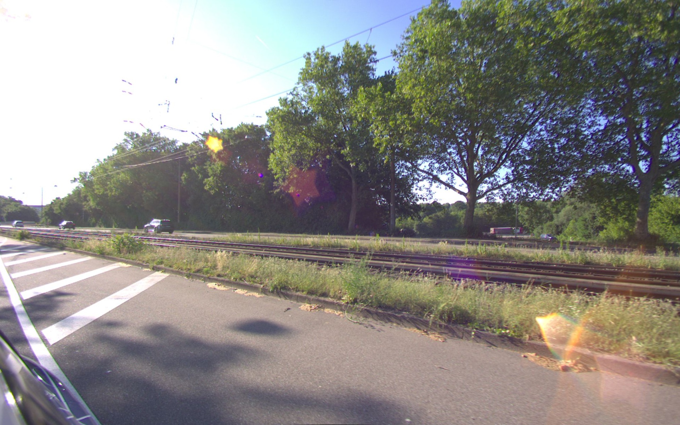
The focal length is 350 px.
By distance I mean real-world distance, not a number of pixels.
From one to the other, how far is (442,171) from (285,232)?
1862 centimetres

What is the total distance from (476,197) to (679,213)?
6342 cm

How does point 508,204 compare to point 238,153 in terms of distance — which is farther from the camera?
point 238,153

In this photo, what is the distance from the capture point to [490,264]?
1092 centimetres

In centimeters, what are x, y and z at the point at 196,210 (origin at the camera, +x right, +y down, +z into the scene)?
(-2140, -11, 5447)

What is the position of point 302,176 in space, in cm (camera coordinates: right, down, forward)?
(-339, -365, 3780)

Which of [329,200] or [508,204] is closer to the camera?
[508,204]

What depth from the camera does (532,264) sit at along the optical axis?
10.8 metres

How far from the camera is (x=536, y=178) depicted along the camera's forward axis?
983 inches

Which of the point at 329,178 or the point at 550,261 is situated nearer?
the point at 550,261

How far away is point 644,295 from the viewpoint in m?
6.33

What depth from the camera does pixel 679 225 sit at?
6588 cm

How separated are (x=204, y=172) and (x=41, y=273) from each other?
44.6 metres

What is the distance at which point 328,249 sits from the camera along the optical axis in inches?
648

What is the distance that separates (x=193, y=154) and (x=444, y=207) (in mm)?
39604

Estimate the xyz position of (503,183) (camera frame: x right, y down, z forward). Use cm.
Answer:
(1373, -220, 2876)

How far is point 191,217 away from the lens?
2226 inches

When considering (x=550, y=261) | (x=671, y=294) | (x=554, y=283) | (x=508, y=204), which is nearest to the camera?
(x=671, y=294)

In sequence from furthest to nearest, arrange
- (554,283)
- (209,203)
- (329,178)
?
(209,203) → (329,178) → (554,283)

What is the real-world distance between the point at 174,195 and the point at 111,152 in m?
13.9

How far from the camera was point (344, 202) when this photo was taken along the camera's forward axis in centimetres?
3539

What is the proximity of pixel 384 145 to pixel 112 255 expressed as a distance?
17.3 metres

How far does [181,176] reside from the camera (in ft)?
203
